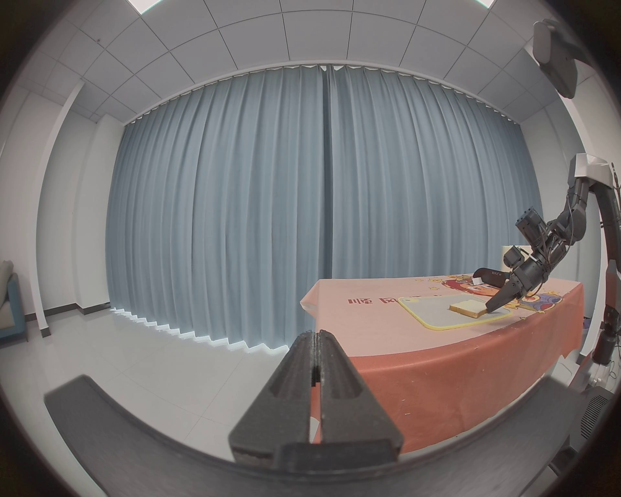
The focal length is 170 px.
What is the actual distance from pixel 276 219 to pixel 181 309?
1291mm

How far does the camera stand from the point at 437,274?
1226mm

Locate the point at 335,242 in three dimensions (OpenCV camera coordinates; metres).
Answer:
(0.180, -0.032, 1.218)

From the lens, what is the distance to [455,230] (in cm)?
122.7

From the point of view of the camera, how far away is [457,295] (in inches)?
15.82

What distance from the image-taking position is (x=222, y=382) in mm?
869

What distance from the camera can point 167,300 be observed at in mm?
1342

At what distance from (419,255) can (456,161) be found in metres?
1.041

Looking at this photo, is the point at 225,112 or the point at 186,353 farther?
the point at 225,112

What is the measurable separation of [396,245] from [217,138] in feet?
6.131

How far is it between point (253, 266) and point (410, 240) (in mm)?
1274

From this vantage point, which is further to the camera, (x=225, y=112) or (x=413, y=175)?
(x=225, y=112)

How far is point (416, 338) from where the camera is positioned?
0.756 feet

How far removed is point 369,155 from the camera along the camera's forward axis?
49.36 inches

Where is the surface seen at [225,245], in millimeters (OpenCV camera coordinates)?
(-701, -18, 1306)

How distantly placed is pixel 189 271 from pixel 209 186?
0.786 metres

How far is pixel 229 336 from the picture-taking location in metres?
1.315

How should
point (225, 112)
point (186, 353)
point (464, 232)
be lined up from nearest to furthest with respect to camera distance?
1. point (186, 353)
2. point (464, 232)
3. point (225, 112)

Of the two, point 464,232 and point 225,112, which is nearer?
point 464,232

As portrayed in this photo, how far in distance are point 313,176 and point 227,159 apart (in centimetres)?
79.0

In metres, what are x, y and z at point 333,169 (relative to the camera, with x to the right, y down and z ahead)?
(0.176, -0.602, 1.223)

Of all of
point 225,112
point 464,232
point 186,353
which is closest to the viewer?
point 186,353

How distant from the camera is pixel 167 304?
1340 mm
